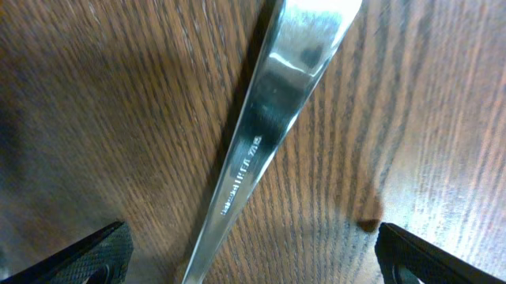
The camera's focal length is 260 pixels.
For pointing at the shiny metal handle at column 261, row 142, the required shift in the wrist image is up.
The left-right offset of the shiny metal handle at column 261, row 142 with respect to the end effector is 3 mm to the right.
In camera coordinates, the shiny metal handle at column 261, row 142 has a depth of 78 mm.
